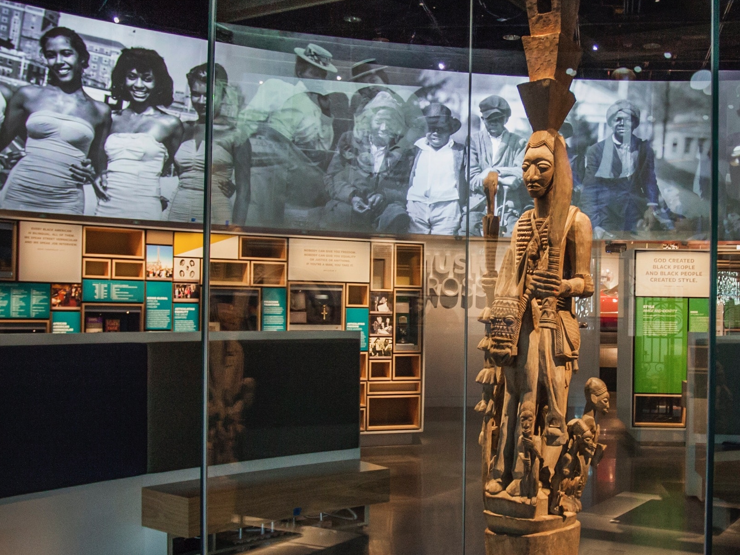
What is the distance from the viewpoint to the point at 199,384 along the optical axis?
14.3 feet

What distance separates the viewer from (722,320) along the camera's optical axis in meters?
2.04

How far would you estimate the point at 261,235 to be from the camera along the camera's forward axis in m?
2.82

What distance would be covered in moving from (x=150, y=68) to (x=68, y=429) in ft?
13.9

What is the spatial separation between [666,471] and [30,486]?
3374 mm

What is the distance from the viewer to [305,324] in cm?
330

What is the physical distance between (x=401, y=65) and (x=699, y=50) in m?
1.21

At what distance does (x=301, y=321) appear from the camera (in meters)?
3.26

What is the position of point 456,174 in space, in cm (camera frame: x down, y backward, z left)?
(-45, -339, -40)

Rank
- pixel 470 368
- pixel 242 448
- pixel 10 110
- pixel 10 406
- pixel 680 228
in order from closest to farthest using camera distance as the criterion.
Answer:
pixel 680 228, pixel 242 448, pixel 470 368, pixel 10 406, pixel 10 110

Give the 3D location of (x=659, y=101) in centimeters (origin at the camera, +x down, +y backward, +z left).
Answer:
(-73, -306, -120)

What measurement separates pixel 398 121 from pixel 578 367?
1.27m

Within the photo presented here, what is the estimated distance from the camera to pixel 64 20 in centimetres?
746

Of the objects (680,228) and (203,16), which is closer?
(680,228)

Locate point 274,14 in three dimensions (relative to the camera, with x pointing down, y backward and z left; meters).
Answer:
(-0.92, -2.87, 0.31)

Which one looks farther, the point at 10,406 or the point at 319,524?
the point at 10,406

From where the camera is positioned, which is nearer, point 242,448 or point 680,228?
point 680,228

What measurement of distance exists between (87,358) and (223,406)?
2.42m

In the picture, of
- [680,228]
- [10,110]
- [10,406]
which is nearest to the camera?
[680,228]

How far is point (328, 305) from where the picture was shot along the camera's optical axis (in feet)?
11.3

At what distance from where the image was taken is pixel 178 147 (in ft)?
26.4

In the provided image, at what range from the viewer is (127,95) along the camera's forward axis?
25.7 feet

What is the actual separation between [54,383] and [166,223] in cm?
351
